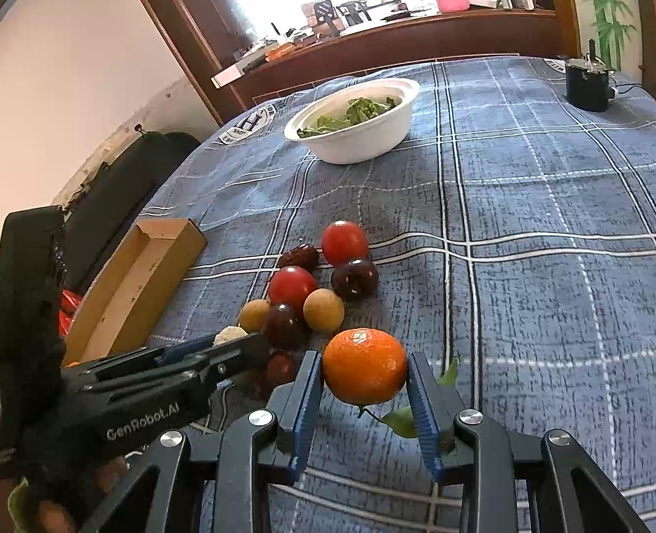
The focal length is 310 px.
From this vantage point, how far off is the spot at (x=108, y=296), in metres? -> 0.39 m
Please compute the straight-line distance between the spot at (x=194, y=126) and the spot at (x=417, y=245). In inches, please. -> 64 in
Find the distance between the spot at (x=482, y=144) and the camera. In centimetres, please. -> 24 cm
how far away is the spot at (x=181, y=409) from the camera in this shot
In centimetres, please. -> 10 cm
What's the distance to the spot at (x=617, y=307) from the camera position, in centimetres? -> 11 cm
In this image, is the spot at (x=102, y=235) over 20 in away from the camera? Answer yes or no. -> yes
